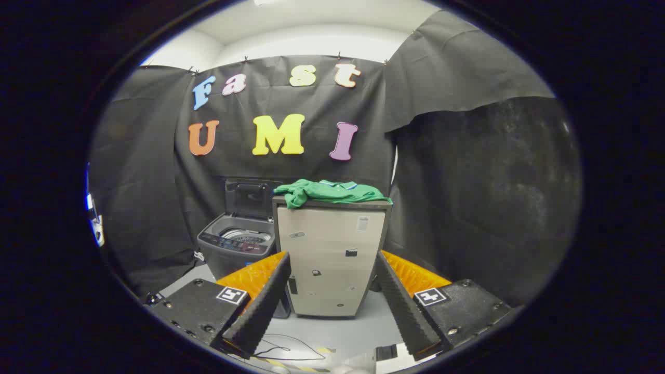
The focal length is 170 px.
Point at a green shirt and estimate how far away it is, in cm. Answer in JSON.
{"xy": [332, 192], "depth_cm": 54.2}
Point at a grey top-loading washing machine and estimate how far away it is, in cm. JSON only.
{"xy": [236, 249], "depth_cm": 53.3}
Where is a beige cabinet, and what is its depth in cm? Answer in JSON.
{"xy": [330, 260], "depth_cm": 57.7}
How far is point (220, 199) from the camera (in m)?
1.070
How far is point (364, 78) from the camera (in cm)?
94.2
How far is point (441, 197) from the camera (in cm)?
62.3
